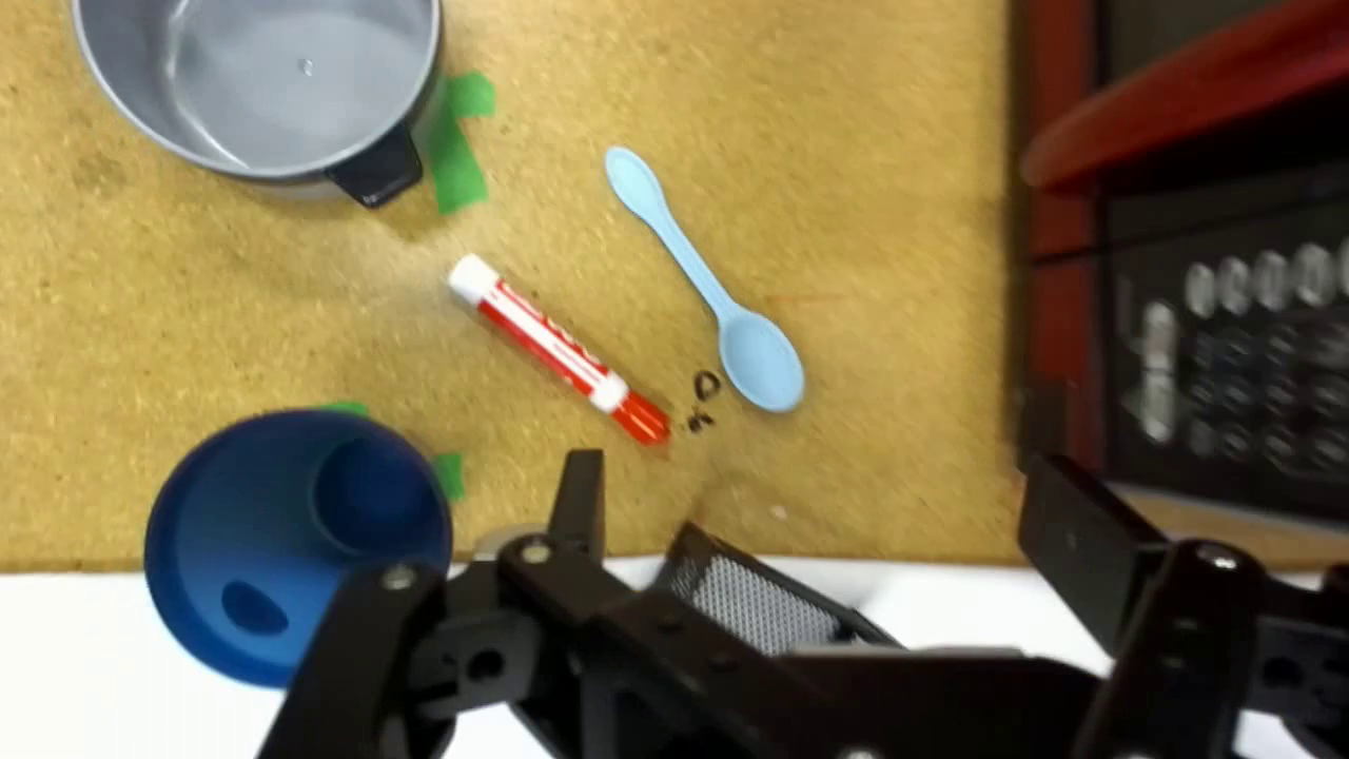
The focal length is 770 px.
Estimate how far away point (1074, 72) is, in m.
0.33
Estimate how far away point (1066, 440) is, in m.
0.34
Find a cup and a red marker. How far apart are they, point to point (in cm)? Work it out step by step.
Cup: pixel (300, 527), depth ≈ 32.2 cm
Red marker: pixel (559, 353), depth ≈ 34.9 cm
Offset in the image plane ≈ 12.7 cm
Depth offset = 34.9 − 32.2 = 2.7 cm
Distance = √(offset in the image plane² + depth offset²) = √(12.7² + 2.7²) = 13.0 cm
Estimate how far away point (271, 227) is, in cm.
33.4
